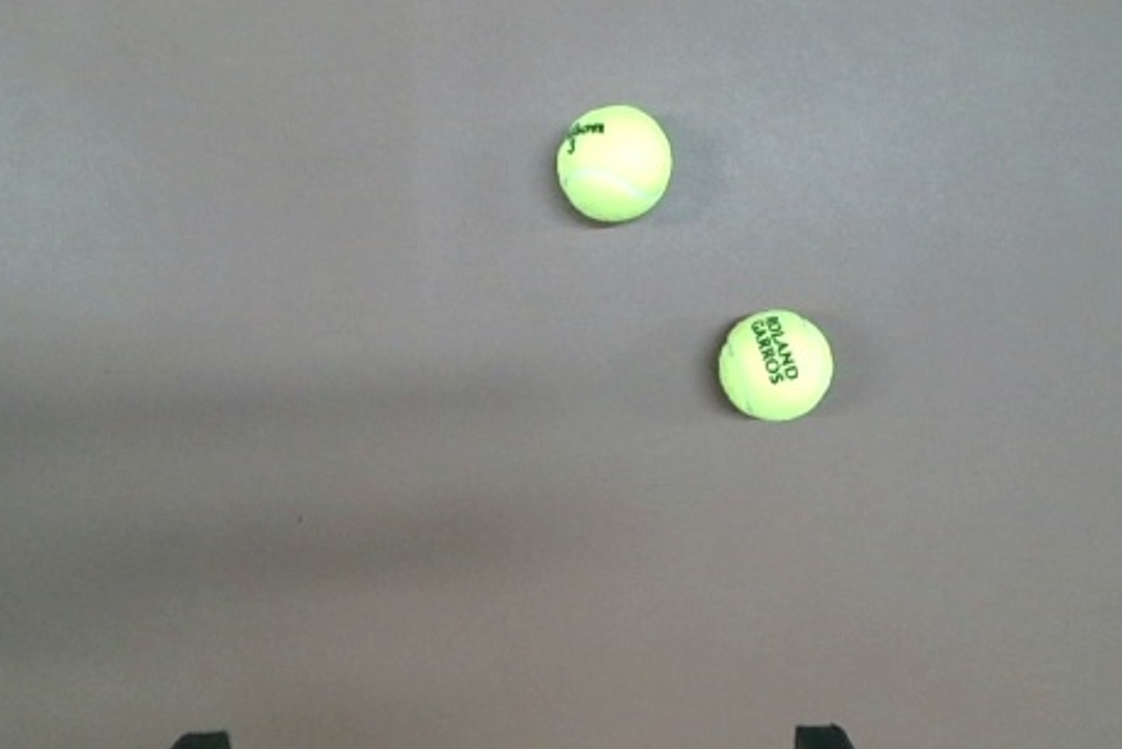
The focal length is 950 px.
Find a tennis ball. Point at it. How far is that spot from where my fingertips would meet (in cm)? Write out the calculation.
Where the fingertips would meet: pixel (515, 745), depth: about 16.4 cm
Tennis ball: pixel (612, 160), depth: about 54.1 cm
Forward = object depth - fingertip depth = 54.1 - 16.4 = 37.7 cm
Right of the fingertips: about 3.1 cm
Down from the fingertips: about -19.5 cm
Distance = sqrt(forward^2 + right^2 + down^2) = sqrt(37.7^2 + 3.1^2 + (-19.5)^2) = 42.6 cm
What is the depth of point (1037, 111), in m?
0.589
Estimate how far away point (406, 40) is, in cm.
58.7
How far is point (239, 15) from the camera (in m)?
0.586
